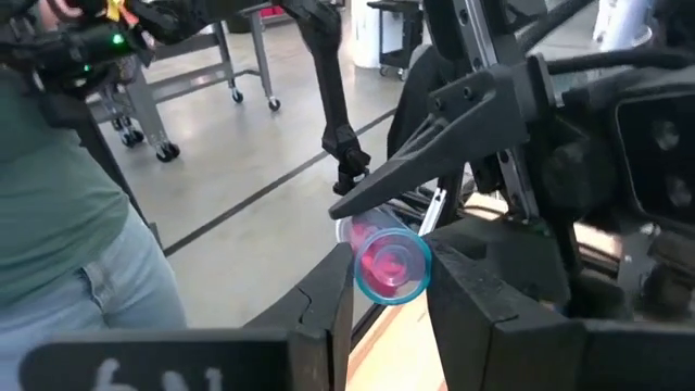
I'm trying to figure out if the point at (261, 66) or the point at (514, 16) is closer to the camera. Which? Going with the point at (514, 16).
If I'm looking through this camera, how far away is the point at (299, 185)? 100.6 inches or so.
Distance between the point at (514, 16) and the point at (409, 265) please About 4.7 inches.
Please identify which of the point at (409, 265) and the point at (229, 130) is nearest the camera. The point at (409, 265), I think.
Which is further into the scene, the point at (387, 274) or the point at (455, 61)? That would be the point at (455, 61).
